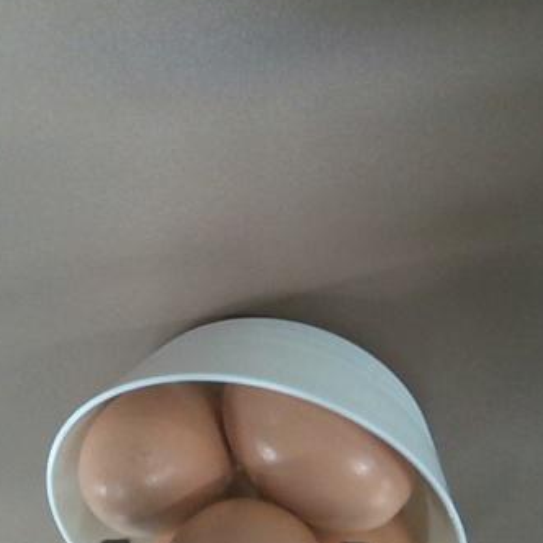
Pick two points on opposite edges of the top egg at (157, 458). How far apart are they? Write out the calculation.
True size ≈ 4.0 cm
Edges: (80, 476), (225, 444)
Size in the image = √((225 - 80)² + (476 - 444)²) = 148 px
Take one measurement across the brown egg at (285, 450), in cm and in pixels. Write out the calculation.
True size ≈ 5.2 cm
Edges: (223, 419), (400, 508)
Size in the image = √((400 - 223)² + (508 - 419)²) = 198 px
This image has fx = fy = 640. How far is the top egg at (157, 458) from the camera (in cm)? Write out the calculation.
Distance = focal length × true size / size in the image = 640 × 4.0 / 148 = 17.3 cm
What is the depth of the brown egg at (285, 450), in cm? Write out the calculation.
Distance = focal length × true size / size in the image = 640 × 5.2 / 198 = 16.8 cm
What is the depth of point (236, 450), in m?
0.175
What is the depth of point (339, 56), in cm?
14.3
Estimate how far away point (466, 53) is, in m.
0.137
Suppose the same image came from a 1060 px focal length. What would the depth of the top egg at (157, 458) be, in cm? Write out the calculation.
Distance = focal length × true size / size in the image = 1060 × 4.0 / 148 = 28.6 cm
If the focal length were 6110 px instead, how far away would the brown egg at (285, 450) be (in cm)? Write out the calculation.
Distance = focal length × true size / size in the image = 6110 × 5.2 / 198 = 160.5 cm
